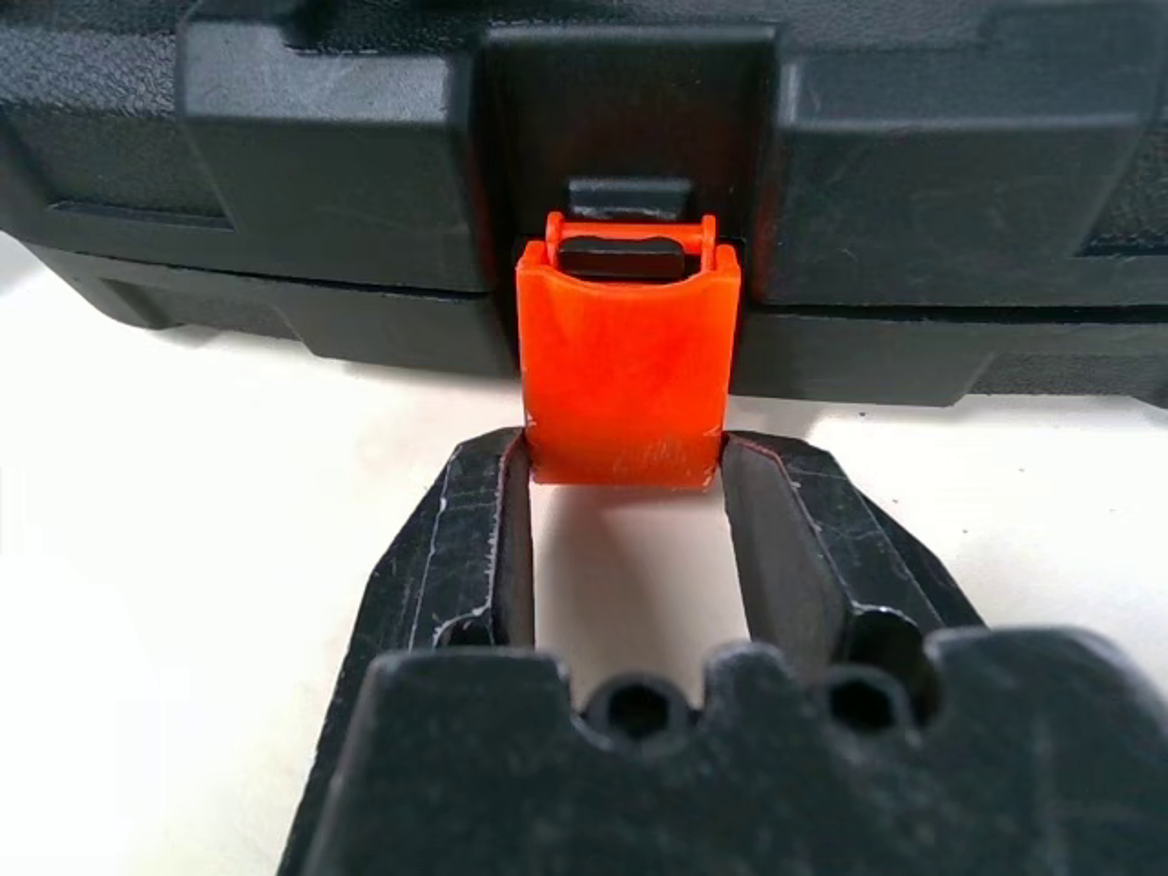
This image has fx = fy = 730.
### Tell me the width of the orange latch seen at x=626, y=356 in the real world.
2.8 cm.

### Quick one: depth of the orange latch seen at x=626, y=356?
9.4 cm.

